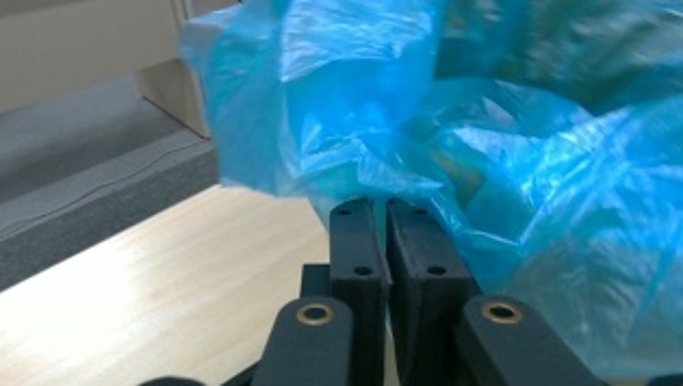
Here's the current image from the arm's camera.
What distance is the surface at <40, 124> from the camera at? Answer in metres.
about 1.89m

How far do you reckon the surface at <200, 122> is from the surface at <417, 315>? Answer in metres.
about 1.77m

how far away is the surface at <200, 122> from the camera in this shot
Answer in metres.
about 1.74m

whether the surface at <417, 315> is farther from the viewer than the surface at <501, 252>
no

distance from camera to the surface at <35, 161>? Answer in metres.
about 1.67m

How far into the scene is the surface at <98, 374>, counting from the camera? Answer in metres.
about 0.29m

What depth would a depth sensor at the camera report for the surface at <20, 174>? Answer in metres.
about 1.61m

